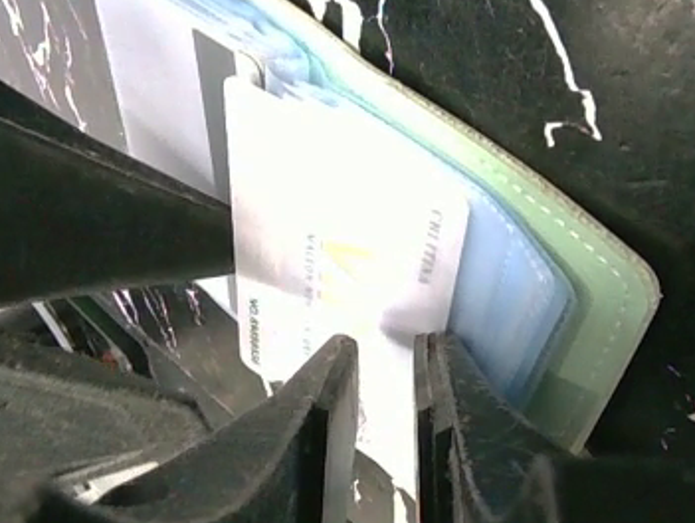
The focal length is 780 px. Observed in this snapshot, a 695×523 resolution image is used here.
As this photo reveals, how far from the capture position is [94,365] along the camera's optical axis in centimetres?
13.9

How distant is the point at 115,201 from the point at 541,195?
3.93 inches

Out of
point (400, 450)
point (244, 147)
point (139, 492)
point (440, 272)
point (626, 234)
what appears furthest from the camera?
point (400, 450)

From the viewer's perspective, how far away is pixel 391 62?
0.132m

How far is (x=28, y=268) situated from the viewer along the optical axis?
188mm

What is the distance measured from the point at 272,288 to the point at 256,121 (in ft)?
0.142

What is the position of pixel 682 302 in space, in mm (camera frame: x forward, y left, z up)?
(103, -46, -6)

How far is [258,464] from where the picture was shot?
8.3 cm

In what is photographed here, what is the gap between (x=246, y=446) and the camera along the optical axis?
0.293 ft

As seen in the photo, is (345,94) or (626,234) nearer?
(626,234)

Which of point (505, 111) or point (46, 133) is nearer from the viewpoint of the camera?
point (505, 111)

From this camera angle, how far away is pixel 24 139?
0.166 m

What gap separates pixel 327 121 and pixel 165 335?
218 mm

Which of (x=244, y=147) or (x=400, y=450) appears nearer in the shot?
(x=244, y=147)

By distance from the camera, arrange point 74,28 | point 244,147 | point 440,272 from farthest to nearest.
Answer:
1. point 74,28
2. point 244,147
3. point 440,272

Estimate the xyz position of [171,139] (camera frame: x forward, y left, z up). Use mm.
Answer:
(190, 41, 29)

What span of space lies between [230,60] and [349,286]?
1.94 inches

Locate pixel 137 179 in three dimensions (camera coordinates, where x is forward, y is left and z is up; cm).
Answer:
(17.2, 4.4, 1.8)

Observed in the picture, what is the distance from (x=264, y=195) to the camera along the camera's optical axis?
0.531 feet

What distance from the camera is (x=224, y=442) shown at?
0.091 metres

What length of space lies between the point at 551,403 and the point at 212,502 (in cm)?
7.6

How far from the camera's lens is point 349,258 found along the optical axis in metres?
0.154

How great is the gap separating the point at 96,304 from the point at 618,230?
37.2 cm
